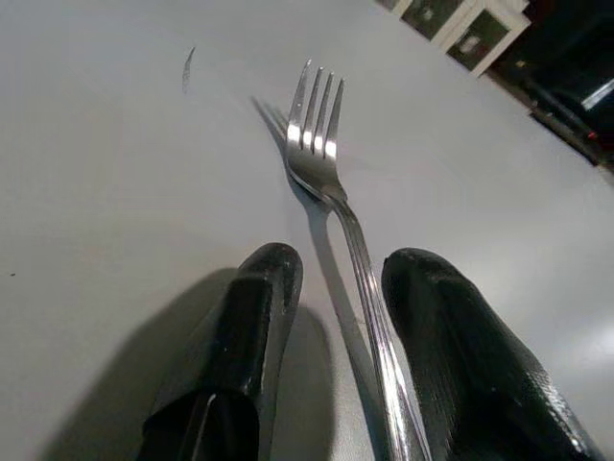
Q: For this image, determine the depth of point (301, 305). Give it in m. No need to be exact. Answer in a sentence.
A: Point (301, 305) lies at roughly 0.11 meters from the camera.
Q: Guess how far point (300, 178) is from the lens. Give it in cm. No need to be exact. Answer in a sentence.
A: Point (300, 178) is at a depth of 15 centimeters.
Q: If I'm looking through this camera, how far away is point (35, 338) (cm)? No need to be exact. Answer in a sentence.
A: The distance between the lens and point (35, 338) is 8 centimeters.
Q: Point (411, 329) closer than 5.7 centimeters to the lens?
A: no
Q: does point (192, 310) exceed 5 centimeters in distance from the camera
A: yes
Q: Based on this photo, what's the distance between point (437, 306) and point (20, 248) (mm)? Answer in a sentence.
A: As the crow flies, point (437, 306) to point (20, 248) is 88 millimeters.
